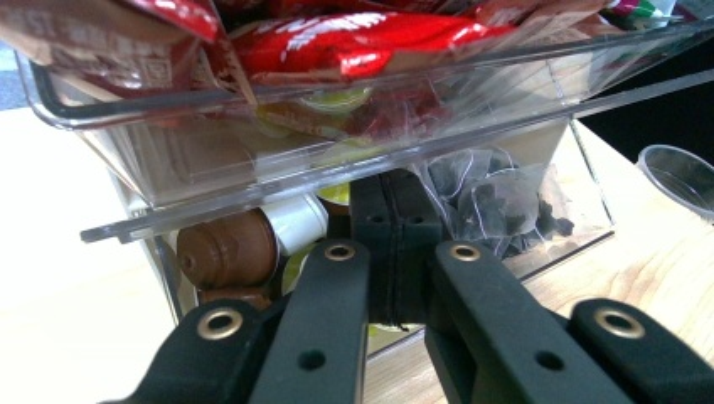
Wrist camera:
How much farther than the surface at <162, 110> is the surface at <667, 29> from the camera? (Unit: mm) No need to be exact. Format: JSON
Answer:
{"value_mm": 77}
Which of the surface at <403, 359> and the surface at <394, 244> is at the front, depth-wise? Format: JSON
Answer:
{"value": "surface at <394, 244>"}
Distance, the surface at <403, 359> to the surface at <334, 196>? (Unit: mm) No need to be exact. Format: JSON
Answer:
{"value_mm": 126}
